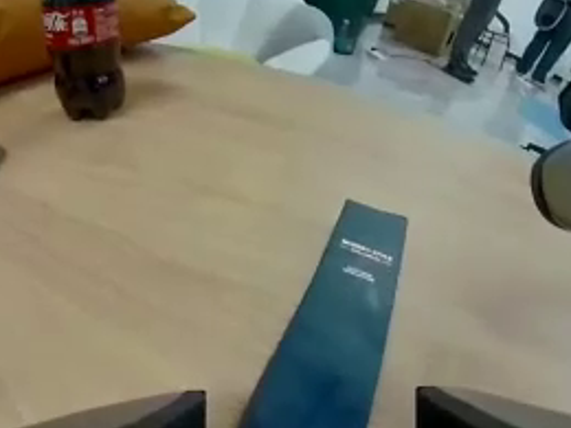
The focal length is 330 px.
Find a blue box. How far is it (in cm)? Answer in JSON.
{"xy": [321, 356], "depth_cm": 13.0}
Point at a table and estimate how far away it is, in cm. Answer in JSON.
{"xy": [51, 264], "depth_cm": 14.8}
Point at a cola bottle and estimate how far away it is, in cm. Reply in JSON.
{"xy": [80, 23], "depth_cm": 18.6}
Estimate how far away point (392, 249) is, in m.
0.18
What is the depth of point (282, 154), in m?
0.26
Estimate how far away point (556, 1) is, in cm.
242.6
